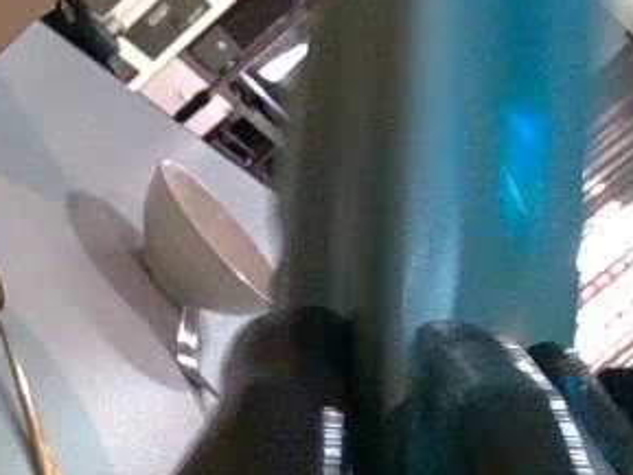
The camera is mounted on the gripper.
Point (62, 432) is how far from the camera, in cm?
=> About 45.4 cm.
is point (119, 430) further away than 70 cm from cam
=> No.
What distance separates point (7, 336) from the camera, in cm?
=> About 47.4 cm.
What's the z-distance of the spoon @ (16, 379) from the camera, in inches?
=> About 17.8 in.
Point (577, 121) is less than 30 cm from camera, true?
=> Yes.
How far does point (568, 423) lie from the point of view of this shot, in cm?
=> About 7.5 cm.
